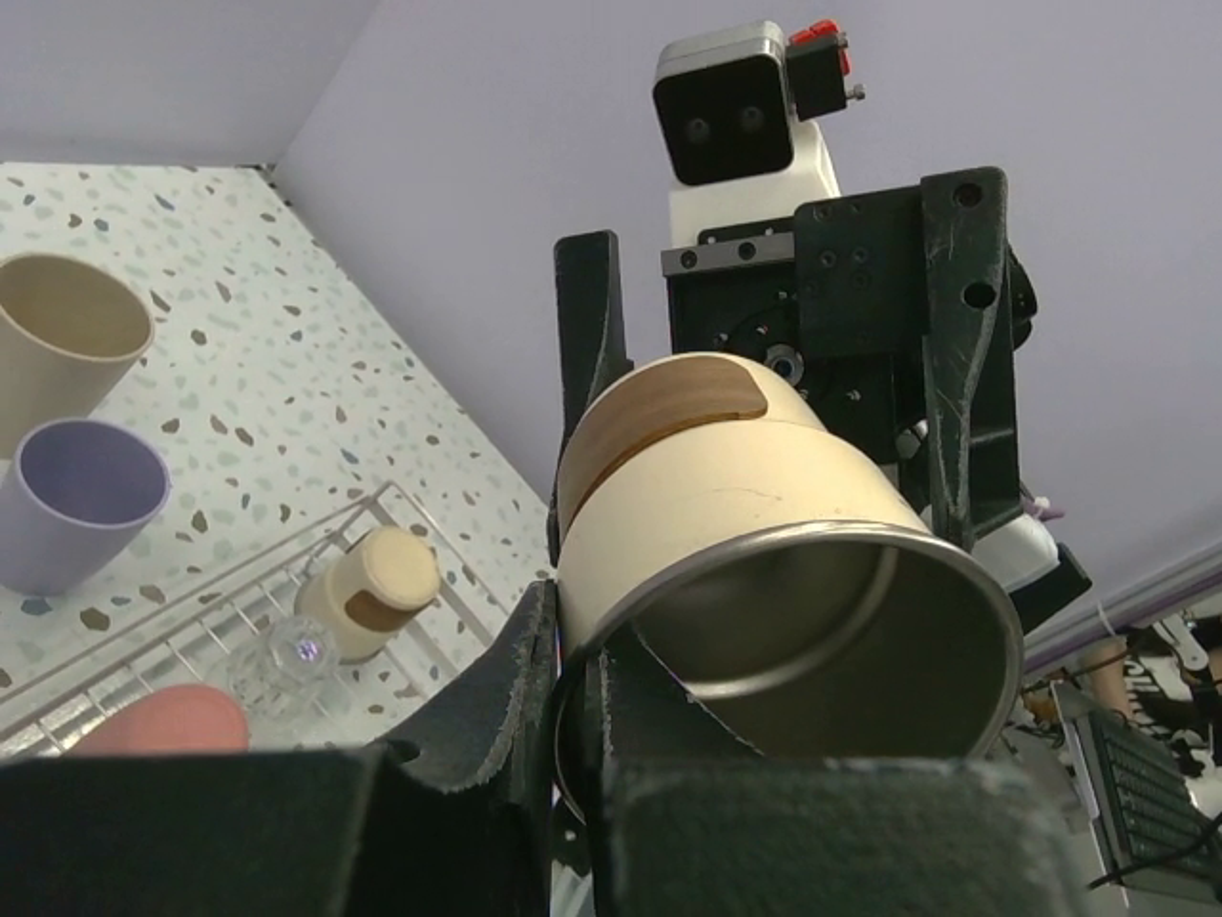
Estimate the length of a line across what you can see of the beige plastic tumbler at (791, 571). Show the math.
Actual size ≈ 9.4 cm
Opposite edges: (560, 467), (1019, 675)
Size in the image = √((1019 - 560)² + (675 - 467)²) = 504 px
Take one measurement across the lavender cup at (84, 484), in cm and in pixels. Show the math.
Actual size ≈ 10.0 cm
Opposite edges: (84, 419), (84, 579)
Size in the image = 579 - 419 = 160 px
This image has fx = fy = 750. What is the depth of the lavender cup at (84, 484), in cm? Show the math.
Depth = focal length · actual size / size in the image = 750 · 10.0 / 160 = 46.9 cm
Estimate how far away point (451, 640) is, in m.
0.692
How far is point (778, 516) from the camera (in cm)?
10.3
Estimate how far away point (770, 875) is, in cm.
3.0
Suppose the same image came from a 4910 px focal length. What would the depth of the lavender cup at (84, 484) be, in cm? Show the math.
Depth = focal length · actual size / size in the image = 4910 · 10.0 / 160 = 306.9 cm
